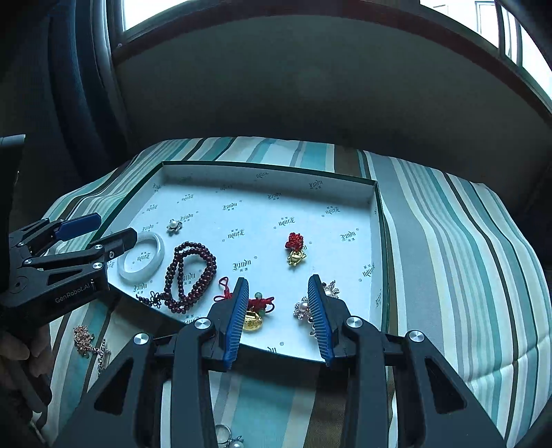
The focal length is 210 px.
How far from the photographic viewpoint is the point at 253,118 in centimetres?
61.9

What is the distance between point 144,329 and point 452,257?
361 millimetres

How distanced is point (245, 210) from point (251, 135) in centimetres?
50.9

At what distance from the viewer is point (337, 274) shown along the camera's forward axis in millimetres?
197

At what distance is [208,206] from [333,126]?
0.510m

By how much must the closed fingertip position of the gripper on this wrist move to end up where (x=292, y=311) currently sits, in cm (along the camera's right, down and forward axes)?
(1.1, 3.4, 4.6)

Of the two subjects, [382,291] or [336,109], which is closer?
[382,291]

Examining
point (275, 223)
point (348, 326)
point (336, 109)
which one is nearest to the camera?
point (348, 326)

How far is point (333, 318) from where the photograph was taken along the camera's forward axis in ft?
0.253

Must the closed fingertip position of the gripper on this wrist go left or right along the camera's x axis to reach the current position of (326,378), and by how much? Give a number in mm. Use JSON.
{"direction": "right", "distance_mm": 37}

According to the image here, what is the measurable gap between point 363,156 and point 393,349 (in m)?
0.398

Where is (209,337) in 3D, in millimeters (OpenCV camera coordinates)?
(-26, 40, 69)

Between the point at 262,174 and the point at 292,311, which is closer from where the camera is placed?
the point at 292,311

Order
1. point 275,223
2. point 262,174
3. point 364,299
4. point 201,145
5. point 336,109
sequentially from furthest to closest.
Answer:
point 336,109 > point 201,145 > point 262,174 > point 275,223 > point 364,299

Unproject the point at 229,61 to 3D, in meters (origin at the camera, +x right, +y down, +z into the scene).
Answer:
(-0.147, -0.516, 0.474)

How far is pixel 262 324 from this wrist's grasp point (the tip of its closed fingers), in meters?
0.060

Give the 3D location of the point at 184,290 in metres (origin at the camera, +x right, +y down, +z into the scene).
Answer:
(-0.093, 0.059, 0.187)

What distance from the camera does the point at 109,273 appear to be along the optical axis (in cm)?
19.9

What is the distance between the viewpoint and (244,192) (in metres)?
0.284

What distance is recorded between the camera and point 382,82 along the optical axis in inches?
17.16

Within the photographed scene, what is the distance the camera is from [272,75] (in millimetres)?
499

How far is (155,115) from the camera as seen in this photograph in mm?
641

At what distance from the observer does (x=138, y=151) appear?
2.483 ft

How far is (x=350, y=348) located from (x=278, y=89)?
0.661 meters

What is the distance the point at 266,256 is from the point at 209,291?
0.067 meters

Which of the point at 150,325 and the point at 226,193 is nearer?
the point at 150,325

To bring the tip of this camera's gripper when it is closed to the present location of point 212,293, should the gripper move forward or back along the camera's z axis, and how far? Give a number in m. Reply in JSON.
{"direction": "forward", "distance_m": 0.058}
